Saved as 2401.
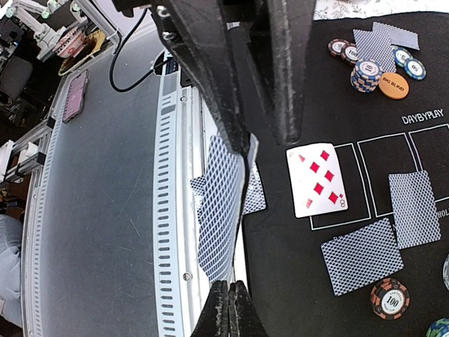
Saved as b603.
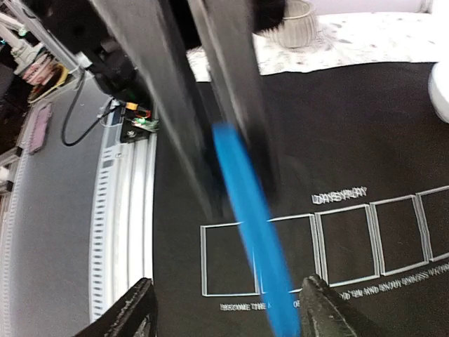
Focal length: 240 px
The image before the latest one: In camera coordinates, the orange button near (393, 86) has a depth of 0.267 metres.
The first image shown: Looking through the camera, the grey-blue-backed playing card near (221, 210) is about 0.108 metres away.
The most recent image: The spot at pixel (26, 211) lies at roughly 0.438 metres from the camera.
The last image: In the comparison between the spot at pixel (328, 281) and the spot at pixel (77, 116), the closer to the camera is the spot at pixel (328, 281).
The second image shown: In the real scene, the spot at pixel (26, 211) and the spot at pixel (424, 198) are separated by 0.787 metres, point to point.
